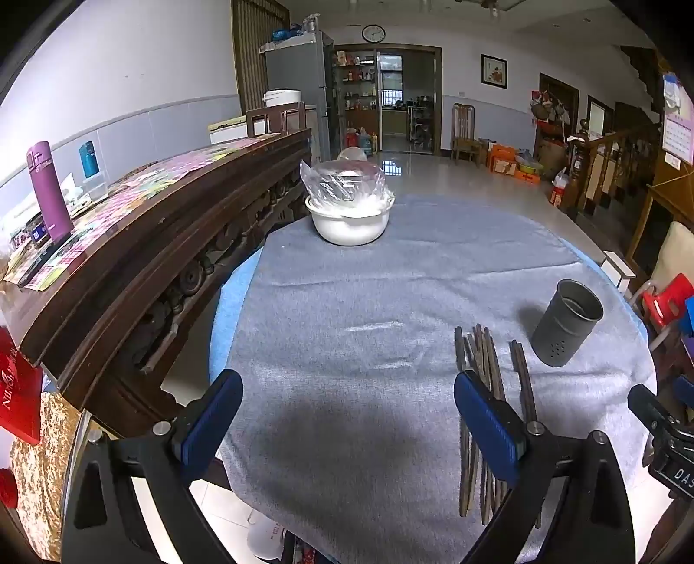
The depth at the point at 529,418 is 23.8 cm.
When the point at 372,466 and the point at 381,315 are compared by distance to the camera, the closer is the point at 372,466.
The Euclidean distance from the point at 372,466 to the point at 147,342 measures 33.2 cm.
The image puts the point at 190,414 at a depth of 6.9 cm.
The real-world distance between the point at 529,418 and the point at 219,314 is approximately 46.8 cm.
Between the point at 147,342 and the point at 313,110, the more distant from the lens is the point at 313,110.
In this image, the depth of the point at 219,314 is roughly 39.9 cm.
